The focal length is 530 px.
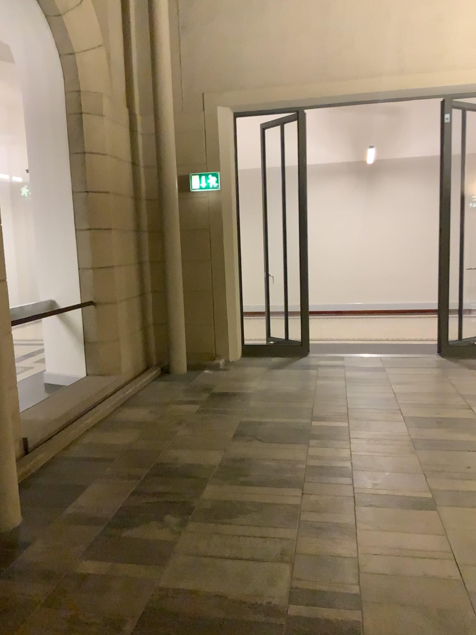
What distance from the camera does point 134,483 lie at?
3.36m

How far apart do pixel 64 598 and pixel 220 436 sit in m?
1.96

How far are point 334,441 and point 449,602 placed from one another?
176 cm

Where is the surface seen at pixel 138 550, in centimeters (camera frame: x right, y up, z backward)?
(-49, -120, -263)

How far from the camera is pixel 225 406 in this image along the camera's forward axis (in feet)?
16.1

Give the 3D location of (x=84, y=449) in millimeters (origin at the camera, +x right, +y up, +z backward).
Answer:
(-1142, -1035, -3953)

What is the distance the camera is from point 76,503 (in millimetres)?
3117

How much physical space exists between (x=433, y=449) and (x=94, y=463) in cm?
239

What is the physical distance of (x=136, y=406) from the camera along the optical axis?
499 centimetres

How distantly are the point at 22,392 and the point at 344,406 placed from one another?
270 cm

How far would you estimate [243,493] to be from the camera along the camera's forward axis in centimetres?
319

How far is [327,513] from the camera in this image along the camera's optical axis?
2.93 m

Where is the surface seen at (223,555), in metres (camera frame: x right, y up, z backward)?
(-0.07, -1.19, -2.57)

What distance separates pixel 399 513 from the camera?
2898 mm

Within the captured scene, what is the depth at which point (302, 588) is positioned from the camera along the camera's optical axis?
7.62 ft

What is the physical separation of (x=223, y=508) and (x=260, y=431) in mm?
1233

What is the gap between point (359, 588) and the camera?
231cm
